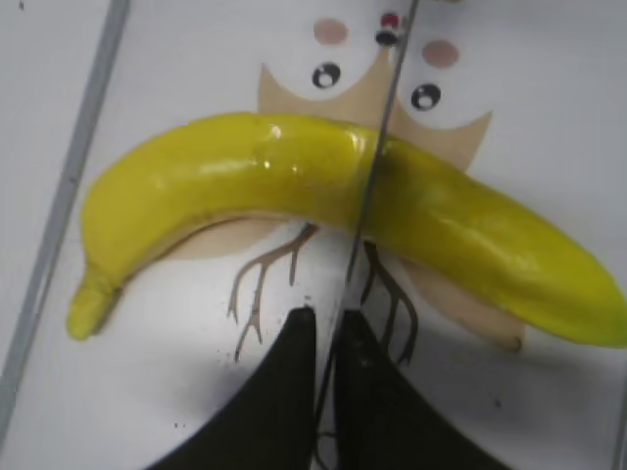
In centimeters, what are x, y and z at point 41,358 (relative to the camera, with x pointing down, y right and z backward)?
(4.9, -9.6, -17.0)

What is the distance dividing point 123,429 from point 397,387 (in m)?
0.122

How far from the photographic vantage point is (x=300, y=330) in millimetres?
106

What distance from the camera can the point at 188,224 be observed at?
153 mm

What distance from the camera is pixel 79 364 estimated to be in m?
0.169

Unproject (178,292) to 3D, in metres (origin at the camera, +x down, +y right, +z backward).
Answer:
(0.026, -0.049, -0.170)

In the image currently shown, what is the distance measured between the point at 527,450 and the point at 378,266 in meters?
0.077

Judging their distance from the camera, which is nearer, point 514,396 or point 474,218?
point 474,218

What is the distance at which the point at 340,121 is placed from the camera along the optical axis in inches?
5.70

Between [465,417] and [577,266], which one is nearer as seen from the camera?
[577,266]

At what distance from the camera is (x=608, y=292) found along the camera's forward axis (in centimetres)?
13.8

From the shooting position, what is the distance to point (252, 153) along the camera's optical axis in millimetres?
143

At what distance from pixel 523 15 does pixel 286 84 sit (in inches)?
3.59

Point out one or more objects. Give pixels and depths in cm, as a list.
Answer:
- banana [245,172]: 14.3 cm
- thin blade [368,195]: 14.2 cm

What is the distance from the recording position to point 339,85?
0.583ft

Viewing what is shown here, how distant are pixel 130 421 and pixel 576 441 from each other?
0.150m

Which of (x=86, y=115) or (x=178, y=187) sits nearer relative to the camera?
(x=178, y=187)

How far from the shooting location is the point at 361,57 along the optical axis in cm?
17.9
